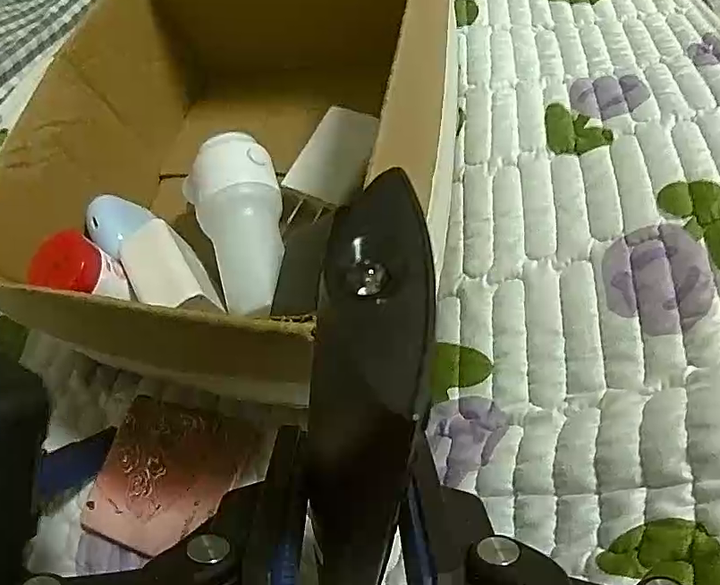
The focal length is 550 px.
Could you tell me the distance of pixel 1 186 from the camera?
8.36 inches

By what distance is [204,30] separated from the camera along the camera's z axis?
0.318 meters

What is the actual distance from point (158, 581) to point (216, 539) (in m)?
0.013

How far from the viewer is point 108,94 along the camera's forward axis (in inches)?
10.84

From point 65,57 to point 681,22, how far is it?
13.90 inches

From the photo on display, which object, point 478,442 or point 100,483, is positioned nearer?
point 478,442

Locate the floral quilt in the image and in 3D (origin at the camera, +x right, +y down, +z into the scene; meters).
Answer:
[666, 327], at (0.104, 0.012, 0.166)

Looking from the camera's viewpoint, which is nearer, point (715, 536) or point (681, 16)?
point (715, 536)

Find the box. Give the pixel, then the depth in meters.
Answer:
(209,112), 0.339 meters

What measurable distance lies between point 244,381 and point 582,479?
113mm

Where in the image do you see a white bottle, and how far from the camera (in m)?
(239,209), 0.247 m

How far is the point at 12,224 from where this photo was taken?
221 millimetres

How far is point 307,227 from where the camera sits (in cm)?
25.7

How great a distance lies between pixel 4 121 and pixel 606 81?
436 mm

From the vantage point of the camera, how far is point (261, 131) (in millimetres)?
316

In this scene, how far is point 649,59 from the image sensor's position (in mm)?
254

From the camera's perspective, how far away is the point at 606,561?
12.9cm

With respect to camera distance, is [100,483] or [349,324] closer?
[349,324]

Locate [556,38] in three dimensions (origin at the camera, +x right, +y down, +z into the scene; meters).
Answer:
(0.121, -0.156, 0.299)

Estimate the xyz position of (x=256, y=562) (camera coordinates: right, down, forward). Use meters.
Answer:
(-0.015, 0.040, 0.074)
